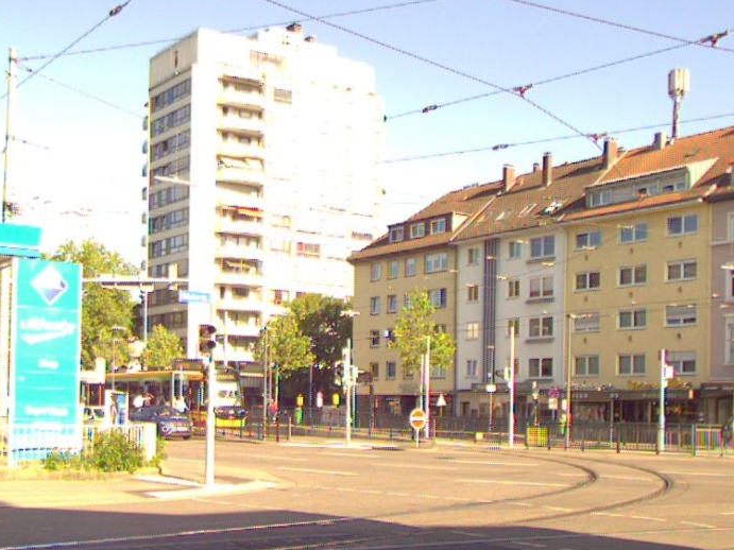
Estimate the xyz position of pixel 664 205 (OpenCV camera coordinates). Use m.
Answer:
(18.24, -3.96, 70.88)

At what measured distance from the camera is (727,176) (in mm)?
68405

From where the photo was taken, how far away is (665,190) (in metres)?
70.5

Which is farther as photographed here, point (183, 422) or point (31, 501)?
point (183, 422)

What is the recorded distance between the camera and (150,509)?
42.3 feet

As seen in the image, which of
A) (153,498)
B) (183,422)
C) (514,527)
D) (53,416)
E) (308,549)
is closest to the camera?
(308,549)

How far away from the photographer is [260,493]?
1590 cm

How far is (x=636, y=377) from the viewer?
69437mm

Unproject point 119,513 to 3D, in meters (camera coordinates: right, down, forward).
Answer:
(-3.00, 2.78, 12.25)

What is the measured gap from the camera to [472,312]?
271ft

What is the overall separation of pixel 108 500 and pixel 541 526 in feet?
19.9

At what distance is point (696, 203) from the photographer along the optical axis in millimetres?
69183

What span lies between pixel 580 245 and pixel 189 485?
6088cm

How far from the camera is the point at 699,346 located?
68000 mm

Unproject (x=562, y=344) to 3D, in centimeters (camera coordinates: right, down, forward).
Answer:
(1318, 482, 7570)

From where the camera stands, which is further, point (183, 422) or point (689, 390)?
point (689, 390)

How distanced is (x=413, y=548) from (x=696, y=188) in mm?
62446

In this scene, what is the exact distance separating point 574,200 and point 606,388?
43.0 feet

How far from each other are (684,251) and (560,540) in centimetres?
6145

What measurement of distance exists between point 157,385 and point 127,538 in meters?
48.3

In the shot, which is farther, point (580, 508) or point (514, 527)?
point (580, 508)

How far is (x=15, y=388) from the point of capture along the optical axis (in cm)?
1872

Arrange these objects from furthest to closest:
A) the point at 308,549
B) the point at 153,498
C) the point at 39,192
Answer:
the point at 39,192, the point at 153,498, the point at 308,549
